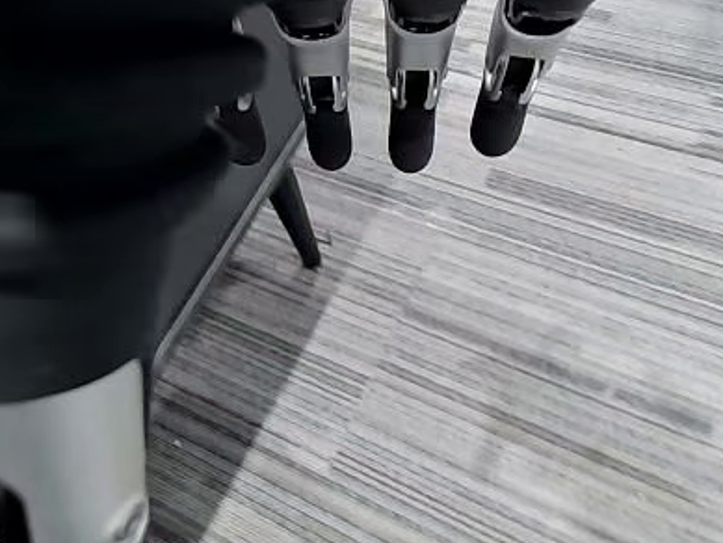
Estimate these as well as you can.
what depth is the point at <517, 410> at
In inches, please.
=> 24.0 inches, roughly.
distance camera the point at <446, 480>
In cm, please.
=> About 58.8 centimetres.
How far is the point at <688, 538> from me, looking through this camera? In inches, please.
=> The camera is 20.8 inches from the point at <688, 538>.
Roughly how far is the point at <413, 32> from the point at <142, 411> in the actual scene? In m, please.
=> That's roughly 0.100 metres.
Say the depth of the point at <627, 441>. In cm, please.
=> Roughly 57.7 centimetres from the viewpoint.
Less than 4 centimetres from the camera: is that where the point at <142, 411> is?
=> no
